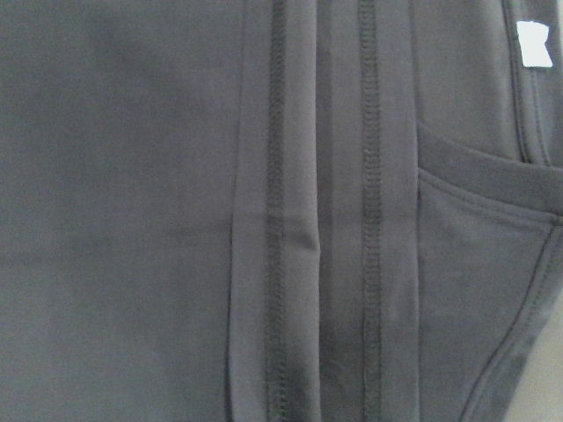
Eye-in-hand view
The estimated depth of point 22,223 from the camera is 179 mm.
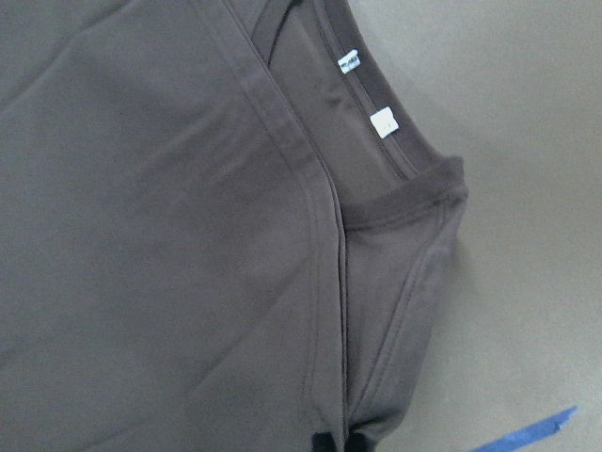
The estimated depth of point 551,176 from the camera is 255 mm.
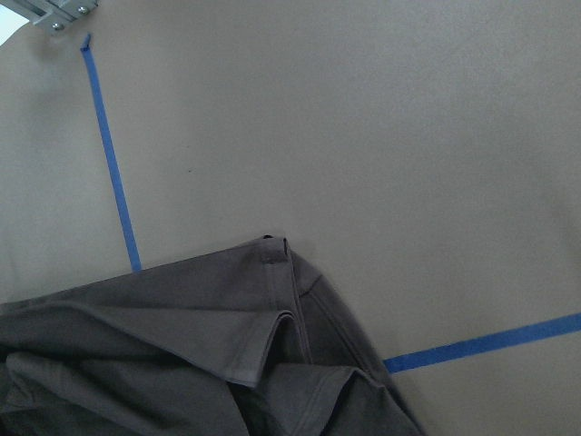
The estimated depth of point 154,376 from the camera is 333 mm.
